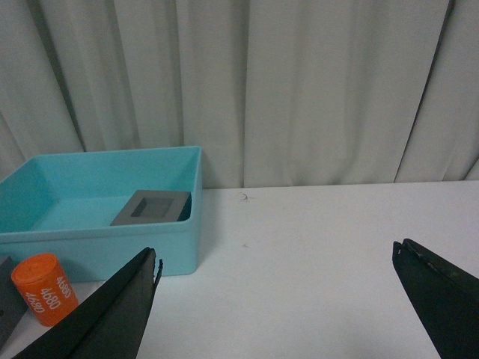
Along the approach direction, how far is the matte gray square-recessed cube located at [148, 206] past the fingertips? No need to be exact. -> Approximately 30 centimeters.
Where does the matte gray square-recessed cube located at [148, 206] sit laterally compared with the fingertips? No need to be exact. -> My estimate is 15 centimeters to the left.
How deep is the cylinder located at [39, 277] relative to the fingertips, in the gripper's pointing direction? No need to be exact. -> About 16 centimeters along the axis.
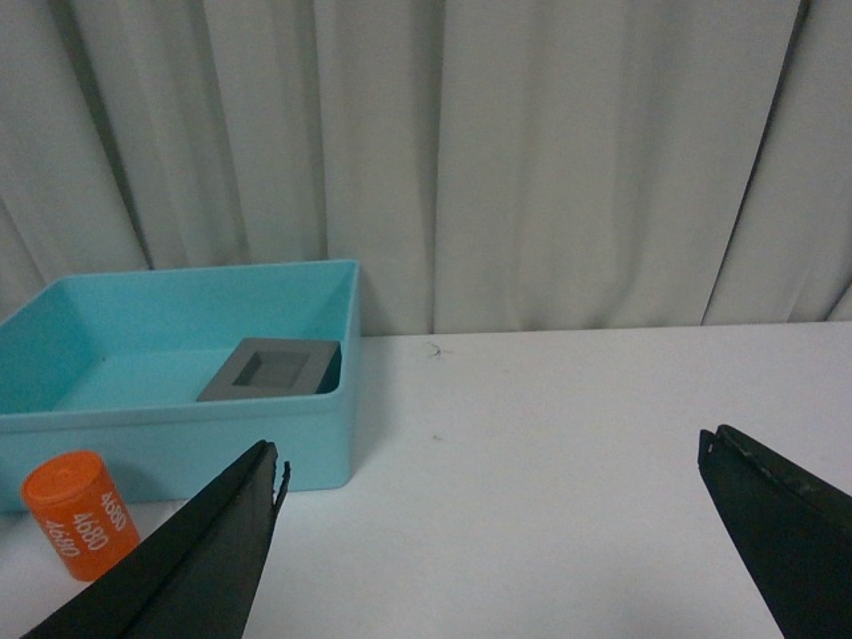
Along the approach direction, how far is the cylinder located at [69, 493] past the fingertips? No need to be exact. -> Approximately 16 centimeters.
Where does the cylinder located at [69, 493] sit laterally compared with the fingertips? No need to be exact. -> My estimate is 23 centimeters to the left.
How deep is the matte gray square-recessed cube located at [264, 366] relative to the fingertips, in the gripper's pointing direction? No need to be exact. -> About 30 centimeters along the axis.
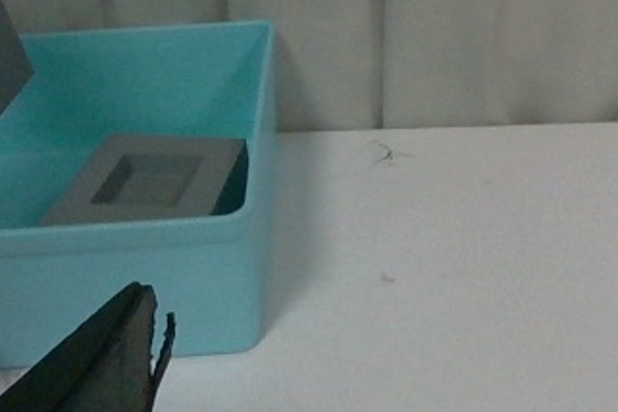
Along the approach direction, how far is the matte gray square-recessed cube located at [137, 176] past the fingertips? No need to be exact. -> Approximately 30 centimeters.
Where does the matte gray square-recessed cube located at [137, 176] sit laterally compared with the fingertips? No need to be exact. -> My estimate is 15 centimeters to the left.
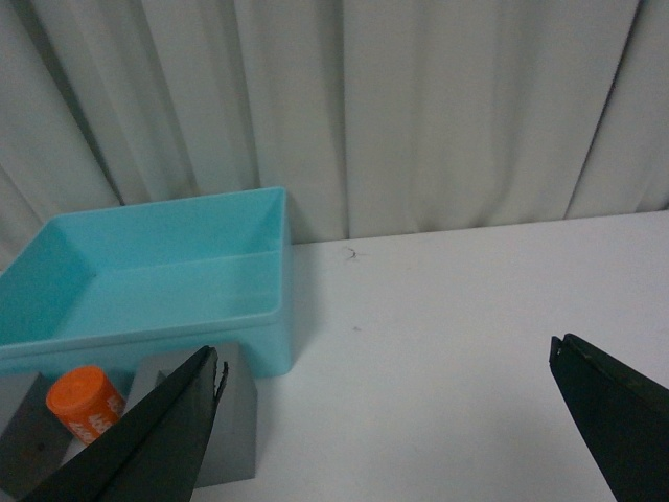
Along the approach direction, how far is the matte gray square-recessed cube located at [36, 439] past the fingertips? No need to be exact. -> Approximately 15 centimeters.
Where does the matte gray square-recessed cube located at [36, 439] sit laterally compared with the fingertips? No need to be exact. -> My estimate is 27 centimeters to the left.
